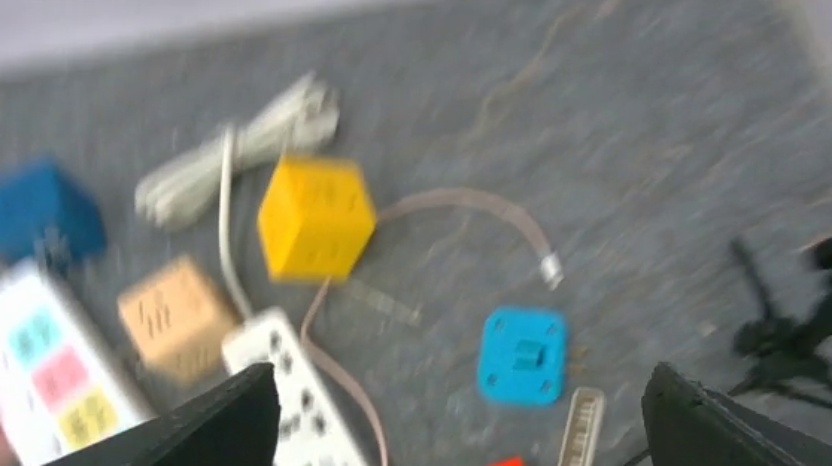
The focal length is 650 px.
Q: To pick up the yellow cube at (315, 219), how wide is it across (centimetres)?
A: Looks like 8.5 centimetres.
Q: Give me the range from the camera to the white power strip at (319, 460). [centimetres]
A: Roughly 40.0 centimetres from the viewpoint.
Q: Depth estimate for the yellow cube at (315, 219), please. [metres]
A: Around 0.419 metres.
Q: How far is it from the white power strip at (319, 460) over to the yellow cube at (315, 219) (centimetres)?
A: About 15.4 centimetres apart.
